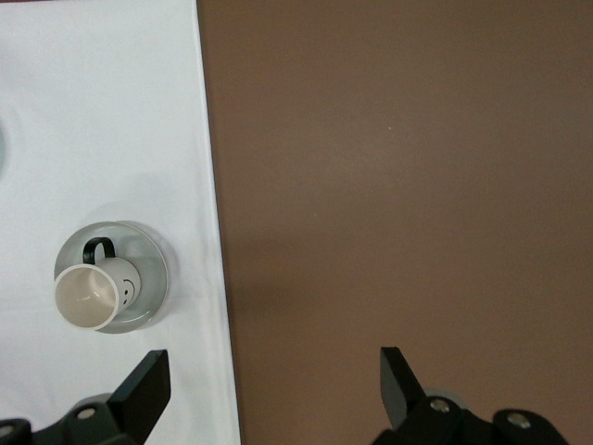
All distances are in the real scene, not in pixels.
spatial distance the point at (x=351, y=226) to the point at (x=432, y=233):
0.13 m
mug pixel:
(x=89, y=298)
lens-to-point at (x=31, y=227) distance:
0.58 m
